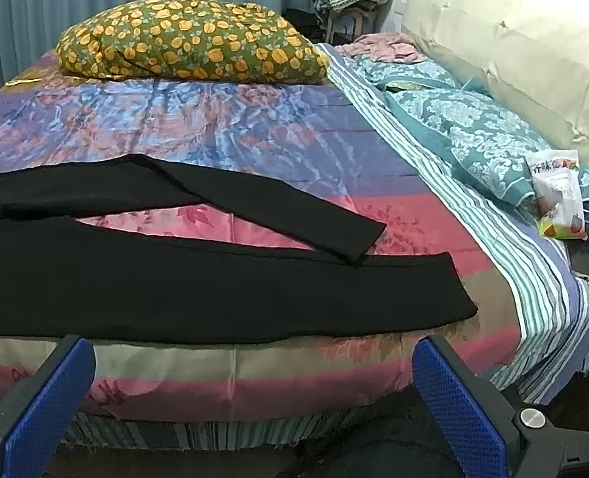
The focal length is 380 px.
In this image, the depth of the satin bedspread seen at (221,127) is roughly 89 centimetres.
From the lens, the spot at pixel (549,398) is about 61 centimetres away.
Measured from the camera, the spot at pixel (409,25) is 159 centimetres away.
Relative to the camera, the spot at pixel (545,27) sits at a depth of 84 centimetres.
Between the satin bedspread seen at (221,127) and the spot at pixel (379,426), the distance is 78 centimetres.
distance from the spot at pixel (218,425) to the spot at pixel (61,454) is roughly 49 centimetres
